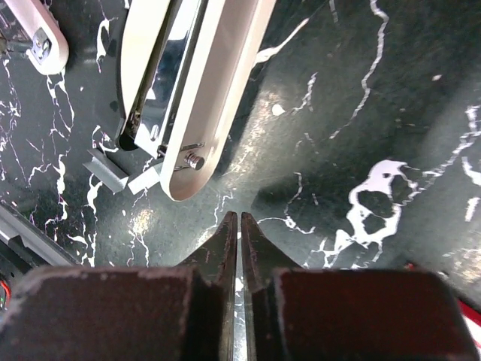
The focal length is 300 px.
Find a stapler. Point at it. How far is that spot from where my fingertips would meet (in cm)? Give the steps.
Where the fingertips would meet: pixel (239, 222), depth ≈ 14.9 cm
Stapler: pixel (179, 59), depth ≈ 12.6 cm
Forward = object depth − fingertip depth = 12.6 − 14.9 = -2.3 cm
Right of the fingertips ≈ -2.6 cm
Down from the fingertips ≈ -7.3 cm
Straight-line distance = √(forward² + right² + down²) = √((-2.3)² + (-2.6)² + (-7.3)²) = 8.1 cm
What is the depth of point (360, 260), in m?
0.145
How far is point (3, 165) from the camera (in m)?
0.254
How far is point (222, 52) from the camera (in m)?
0.114
